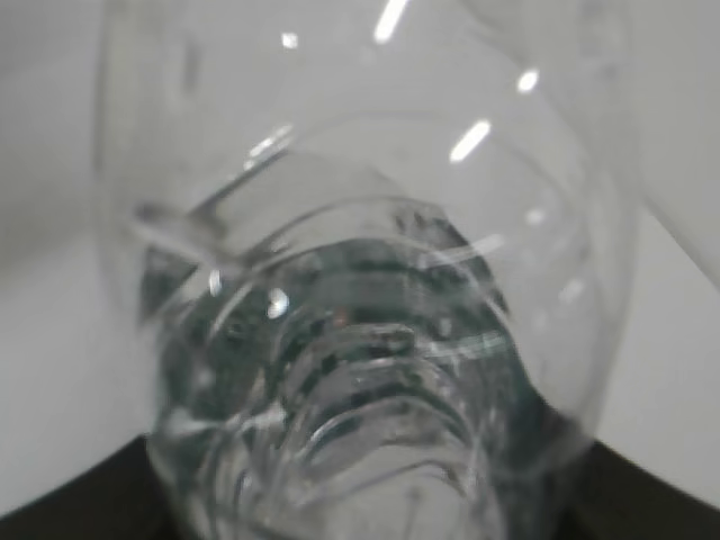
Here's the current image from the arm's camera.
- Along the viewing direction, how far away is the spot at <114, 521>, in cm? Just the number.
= 6.1
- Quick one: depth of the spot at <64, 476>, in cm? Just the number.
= 21.1
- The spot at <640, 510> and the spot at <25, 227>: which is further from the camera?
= spot at <25, 227>
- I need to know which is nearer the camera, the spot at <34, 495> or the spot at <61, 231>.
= spot at <34, 495>
